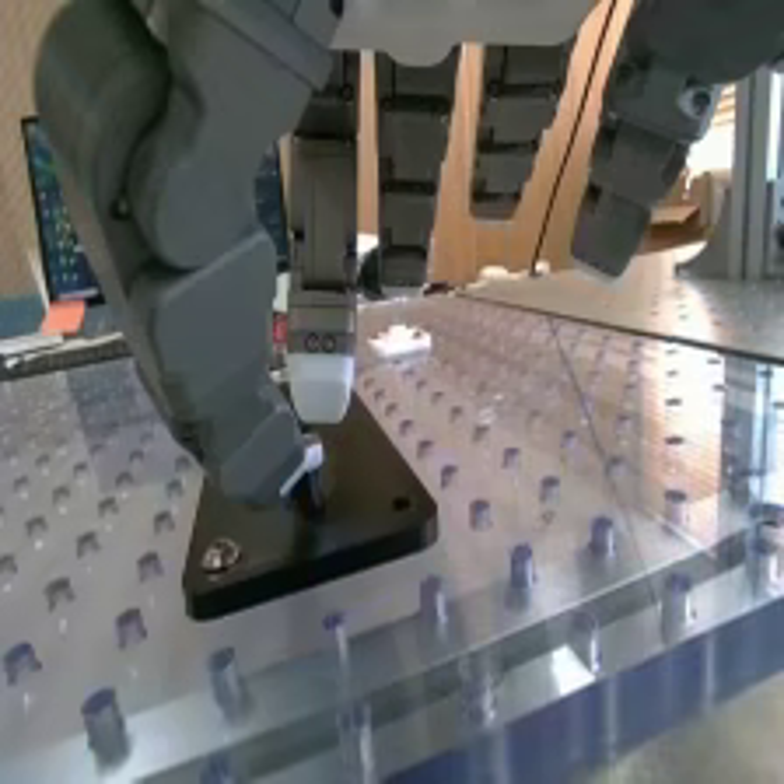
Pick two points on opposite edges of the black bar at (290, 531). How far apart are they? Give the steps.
True size ≈ 7.2 cm
Opposite edges: (188, 592), (405, 463)
Apparent size = √((405 − 188)² + (592 − 463)²) = 252 px
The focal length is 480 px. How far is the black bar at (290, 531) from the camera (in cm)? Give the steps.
Distance = focal length × true size ÷ apparent size = 480 × 7.2 ÷ 252 = 13.7 cm
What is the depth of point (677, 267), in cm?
47.3
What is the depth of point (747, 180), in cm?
40.1
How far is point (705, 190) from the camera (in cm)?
267.2
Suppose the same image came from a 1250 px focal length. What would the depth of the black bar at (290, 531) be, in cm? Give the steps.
Distance = focal length × true size ÷ apparent size = 1250 × 7.2 ÷ 252 = 35.7 cm
